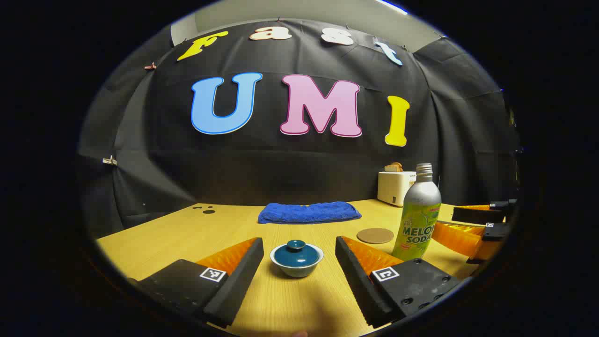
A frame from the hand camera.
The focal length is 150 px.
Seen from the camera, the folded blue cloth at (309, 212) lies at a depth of 51 cm.
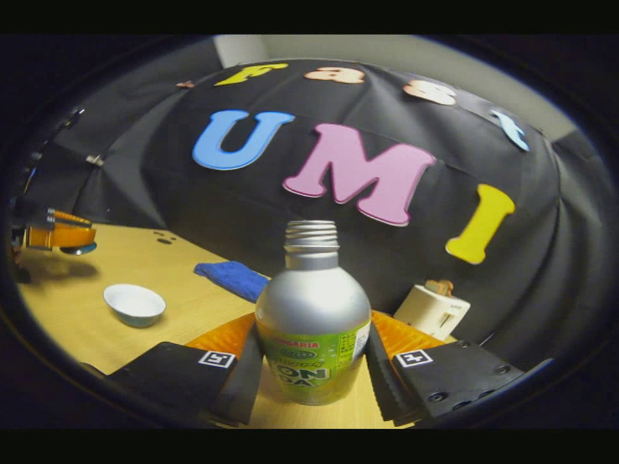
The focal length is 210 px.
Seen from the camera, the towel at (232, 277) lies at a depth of 44 cm.
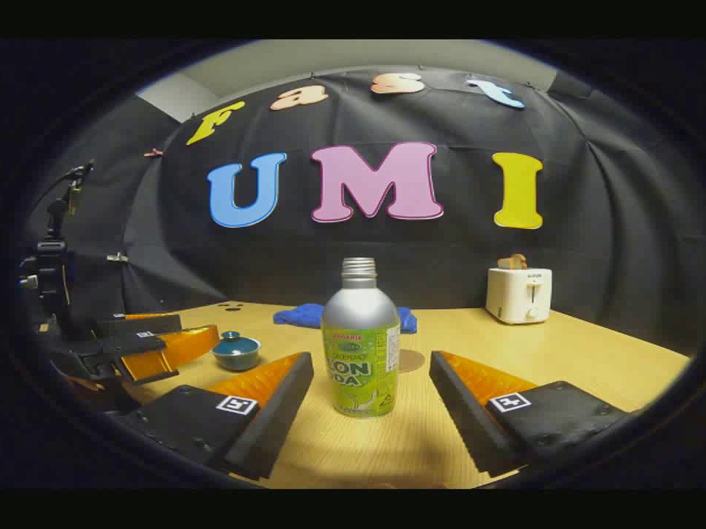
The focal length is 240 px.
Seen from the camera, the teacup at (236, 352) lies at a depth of 28 cm.
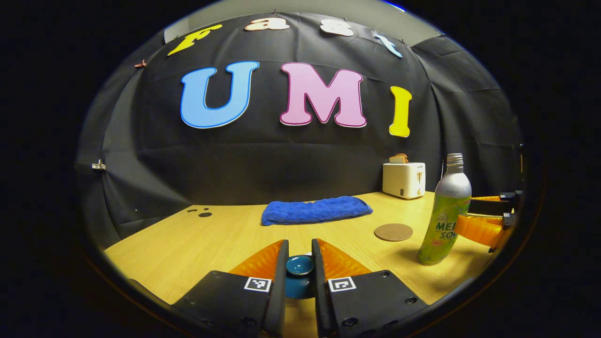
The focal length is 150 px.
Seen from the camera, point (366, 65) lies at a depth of 51 cm.
